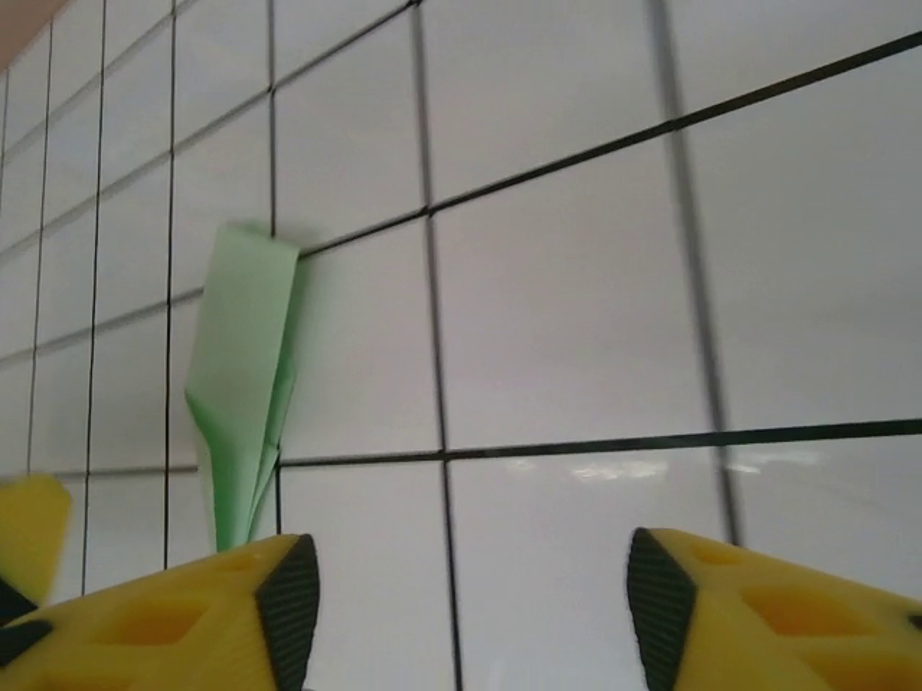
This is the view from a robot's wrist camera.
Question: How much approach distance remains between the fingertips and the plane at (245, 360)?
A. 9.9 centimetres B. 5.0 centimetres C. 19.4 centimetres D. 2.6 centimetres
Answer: C. 19.4 centimetres

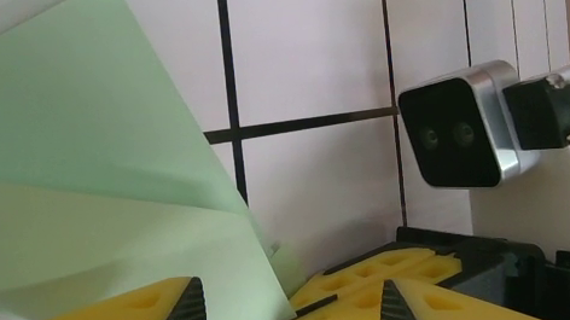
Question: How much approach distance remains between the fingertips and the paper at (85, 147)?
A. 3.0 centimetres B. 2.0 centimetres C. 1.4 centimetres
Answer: A. 3.0 centimetres

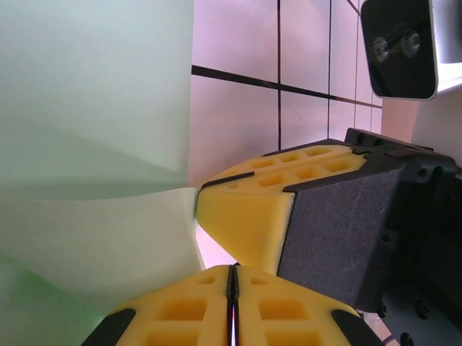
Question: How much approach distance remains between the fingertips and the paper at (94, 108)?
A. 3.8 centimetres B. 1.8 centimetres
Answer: B. 1.8 centimetres

